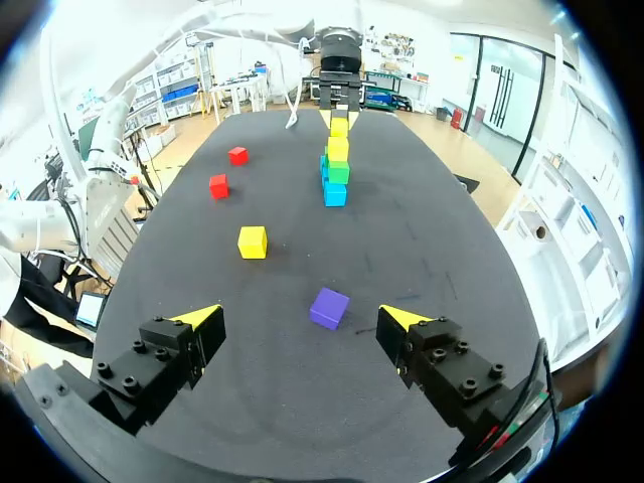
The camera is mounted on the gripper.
What's the length of the vector from the purple cube located at x=330, y=308 to the spot at pixel x=438, y=128?
Answer:
3957 millimetres.
Distance of the spot at pixel x=292, y=373 from the lens?
Answer:
174 millimetres.
How far are the spot at pixel x=440, y=151 and the spot at pixel x=312, y=281 from each other?
Answer:
2814 millimetres.
camera to the purple cube located at x=330, y=308 distance pls
Answer:
191 millimetres.
Along the viewing direction, how far away is the spot at pixel x=160, y=93?
Answer:
2812 millimetres.
Is it more than 400 millimetres from the camera to the spot at pixel x=312, y=281? (yes/no)
Answer:
No.
